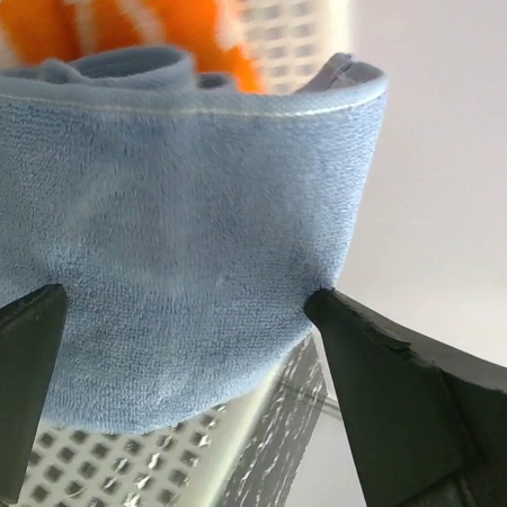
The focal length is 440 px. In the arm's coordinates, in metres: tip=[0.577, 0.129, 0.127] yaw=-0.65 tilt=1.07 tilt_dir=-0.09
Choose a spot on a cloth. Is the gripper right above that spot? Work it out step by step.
Cloth: at (35, 14)
Going straight down, the gripper lands at: (190, 297)
Gap right in the image: about 0.017 m, after correcting for the viewing angle (in raw pixels, the point is left of the landing spot)
Gap up in the image: about 0.092 m
Image right, in the arm's axes = (cos(yaw), sin(yaw)) = (cos(-0.65), sin(-0.65)) = (0.796, -0.605)
Image up, in the arm's axes = (-sin(yaw), cos(yaw)) = (0.605, 0.796)
Move = gap right * image right + gap up * image up = 0.017 * (0.796, -0.605) + 0.092 * (0.605, 0.796) = (0.069, 0.063) m
Target = tip + move = (0.577, 0.129) + (0.069, 0.063) = (0.646, 0.192) m
Length of the move = sqrt(0.069^2 + 0.063^2) = 0.093 m
Lined up (within 0.02 m)? 0.093 >= 0.02, so no
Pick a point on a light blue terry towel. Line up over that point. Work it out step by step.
Light blue terry towel: at (188, 205)
Going straight down, the gripper lands at: (190, 297)
Gap right in the image: about -0.005 m
Gap up in the image: about 0.034 m
Image right, in the arm's axes = (cos(yaw), sin(yaw)) = (cos(-0.65), sin(-0.65)) = (0.796, -0.605)
Image up, in the arm's axes = (-sin(yaw), cos(yaw)) = (0.605, 0.796)
Move = gap right * image right + gap up * image up = -0.005 * (0.796, -0.605) + 0.034 * (0.605, 0.796) = (0.017, 0.030) m
Target = tip + move = (0.577, 0.129) + (0.017, 0.030) = (0.594, 0.159) m
Length of the move = sqrt(0.017^2 + 0.030^2) = 0.034 m
Lined up to begin with (within 0.02 m)? 0.034 >= 0.02, so no
